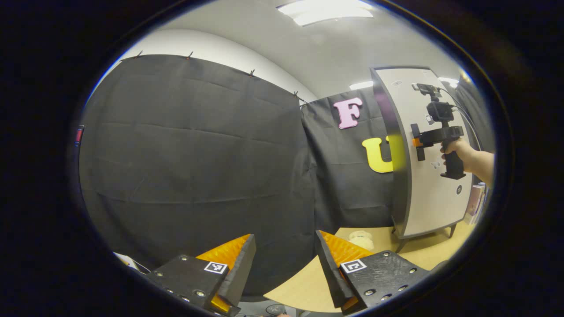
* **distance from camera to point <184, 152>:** 0.540 m
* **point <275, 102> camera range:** 1.175 m
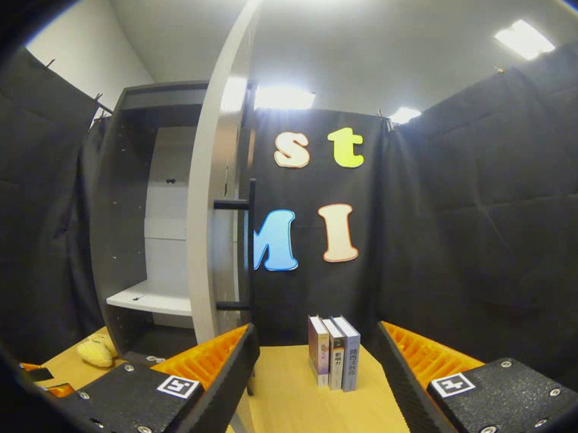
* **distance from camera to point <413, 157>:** 0.970 m
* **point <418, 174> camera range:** 0.931 m
